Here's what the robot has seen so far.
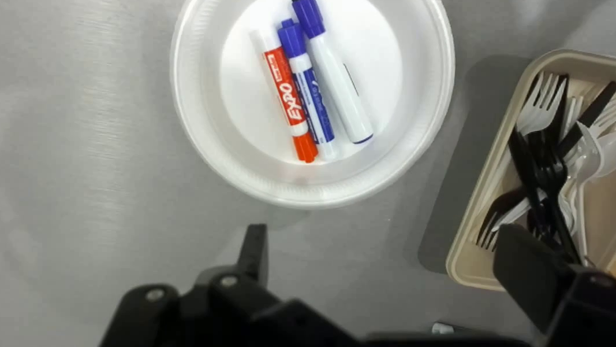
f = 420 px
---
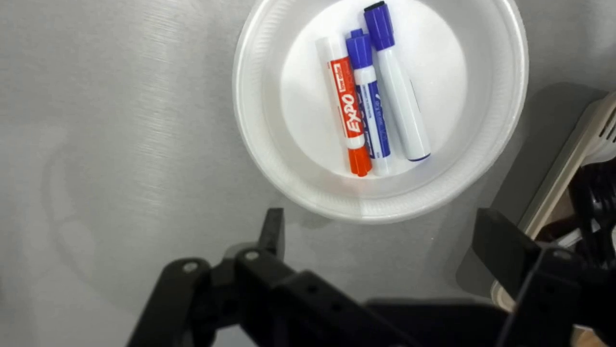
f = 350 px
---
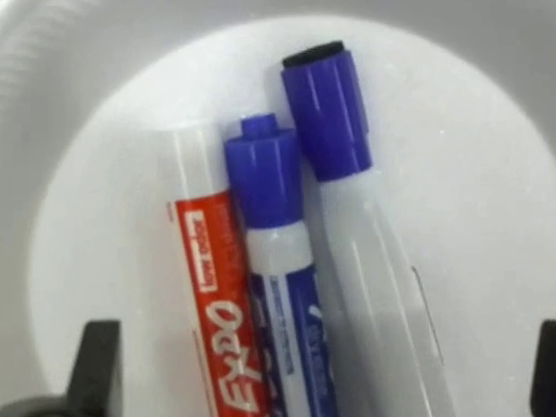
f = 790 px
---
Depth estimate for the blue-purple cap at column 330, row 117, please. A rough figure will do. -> 201 mm
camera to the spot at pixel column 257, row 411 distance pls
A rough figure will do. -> 212 mm
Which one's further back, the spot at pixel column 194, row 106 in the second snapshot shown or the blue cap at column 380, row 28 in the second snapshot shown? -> the spot at pixel column 194, row 106 in the second snapshot shown
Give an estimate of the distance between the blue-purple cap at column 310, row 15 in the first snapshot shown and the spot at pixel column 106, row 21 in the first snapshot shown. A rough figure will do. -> 163 mm
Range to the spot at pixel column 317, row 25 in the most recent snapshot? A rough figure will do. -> 209 mm
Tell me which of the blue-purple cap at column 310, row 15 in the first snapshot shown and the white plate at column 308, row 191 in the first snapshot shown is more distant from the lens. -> the white plate
